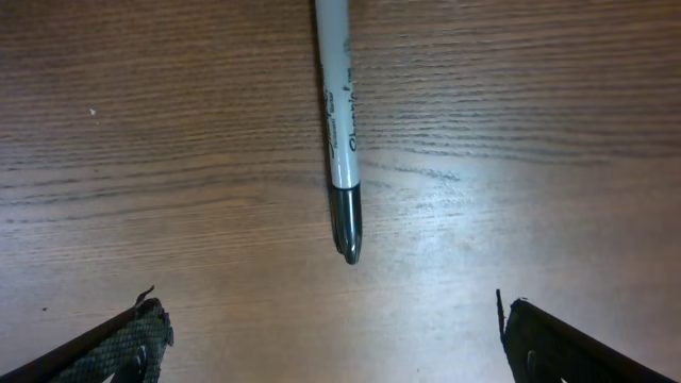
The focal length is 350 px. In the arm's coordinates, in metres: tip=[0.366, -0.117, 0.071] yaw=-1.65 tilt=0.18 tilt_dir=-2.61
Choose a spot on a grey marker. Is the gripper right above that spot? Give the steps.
Grey marker: pixel (342, 212)
Spot straight below the gripper: (320, 171)
Error right in the image ~ 0.009 m
Error up in the image ~ -0.016 m
Image right, in the arm's axes = (cos(yaw), sin(yaw)) = (cos(-1.65), sin(-1.65)) = (-0.079, -0.997)
Image up, in the arm's axes = (-sin(yaw), cos(yaw)) = (0.997, -0.079)
Move = error right * image right + error up * image up = 0.009 * (-0.079, -0.997) + (-0.016) * (0.997, -0.079) = (-0.017, -0.008) m
Goal = tip + move = (0.366, -0.117) + (-0.017, -0.008) = (0.349, -0.125) m
Distance to move = sqrt((-0.017)**2 + (-0.008)**2) = 0.019 m
Lined up (within 0.02 m)? 0.019 < 0.02, so yes
